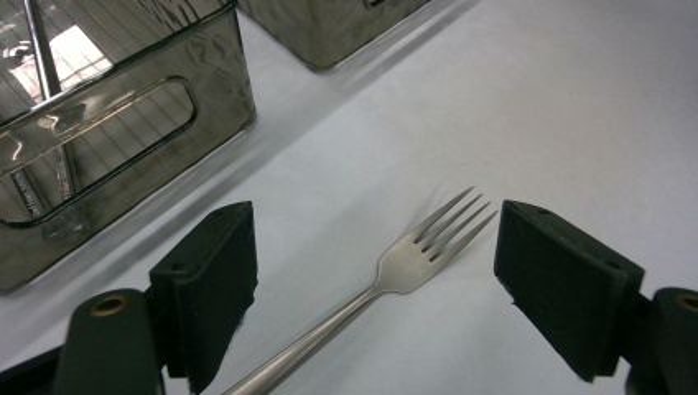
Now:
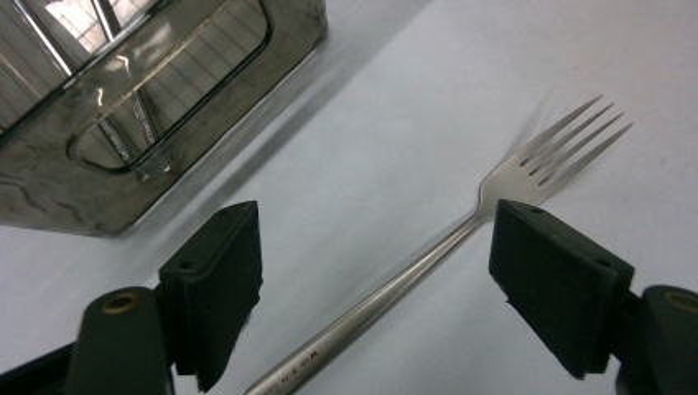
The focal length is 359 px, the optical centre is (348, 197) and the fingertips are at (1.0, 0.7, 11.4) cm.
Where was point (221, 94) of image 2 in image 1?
[147, 160]
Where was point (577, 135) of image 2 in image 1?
[460, 219]
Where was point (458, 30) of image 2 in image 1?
[369, 125]
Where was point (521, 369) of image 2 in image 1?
out of view
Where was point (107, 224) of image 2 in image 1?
out of view
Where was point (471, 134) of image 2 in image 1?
[374, 213]
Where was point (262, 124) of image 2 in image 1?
[184, 192]
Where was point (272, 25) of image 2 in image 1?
[198, 107]
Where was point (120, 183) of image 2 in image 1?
[21, 238]
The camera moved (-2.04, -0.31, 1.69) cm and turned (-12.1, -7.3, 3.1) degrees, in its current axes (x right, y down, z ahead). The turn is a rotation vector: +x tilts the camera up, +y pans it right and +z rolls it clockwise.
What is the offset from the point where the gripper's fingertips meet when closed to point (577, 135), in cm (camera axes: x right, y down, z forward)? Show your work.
Same point in image 1: (460, 219)
Lens distortion: small
Corrected for the turn = (460, 219) rotated by (12.1, 7.3, -3.1) degrees = (513, 134)
Parallax in x = 513 - 577 = -64 px
Pixels from centre = 513 - 348 = 165 px
Depth = (focal length * move right - pixels from centre * move ahead) / parallax = (359 * (-2.04) - 165 * 1.69) / (-64) = (-732.36 - 278.85) / (-64) = -1011.21 / (-64) = 15.8 cm
Right of the camera = (x - centre x) * depth / focal length = (577 - 348) * 15.8 / 359 = 10.1 cm
Down from the camera = (y - centre y) * depth / focal length = (135 - 197) * 15.8 / 359 = -2.7 cm
From the fingertips = (right, down, depth) - fingertips = (10.1, -2.7, 15.8) - (1.0, 0.7, 11.4) = (9.1, -3.4, 4.4) cm
Between the fingers? no
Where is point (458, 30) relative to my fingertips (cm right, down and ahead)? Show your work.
Same point in image 1: (369, 125)
Lens distortion: small
Corrected for the turn = (369, 125) rotated by (12.1, 7.3, -3.1) degrees = (412, 37)
Parallax in x = 412 - 458 = -46 px
Pixels from centre = 412 - 348 = 64 px
Depth = (focal length * move right - pixels from centre * move ahead) / parallax = (359 * (-2.04) - 64 * 1.69) / (-46) = (-732.36 - 108.16) / (-46) = -840.52 / (-46) = 18.3 cm
Right of the camera = (x - centre x) * depth / focal length = (458 - 348) * 18.3 / 359 = 5.6 cm
Down from the camera = (y - centre y) * depth / focal length = (30 - 197) * 18.3 / 359 = -8.5 cm
From the fingertips = (right, down, depth) - fingertips = (5.6, -8.5, 18.3) - (1.0, 0.7, 11.4) = (4.6, -9.2, 6.9) cm
Between the fingers? no
